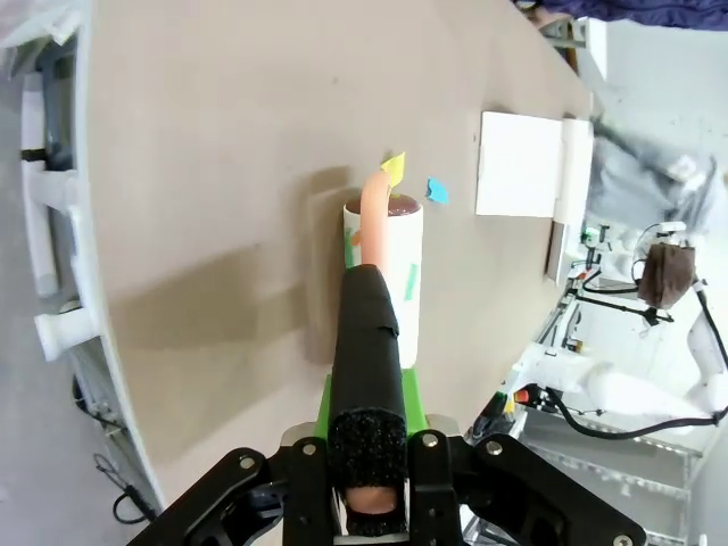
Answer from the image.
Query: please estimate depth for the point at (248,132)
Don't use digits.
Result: Sixteen centimetres
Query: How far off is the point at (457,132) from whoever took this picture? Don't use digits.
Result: Thirty-two centimetres
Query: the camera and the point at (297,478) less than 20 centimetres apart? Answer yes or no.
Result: Yes
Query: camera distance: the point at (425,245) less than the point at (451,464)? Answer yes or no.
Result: No
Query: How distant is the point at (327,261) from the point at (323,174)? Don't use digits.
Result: Five centimetres
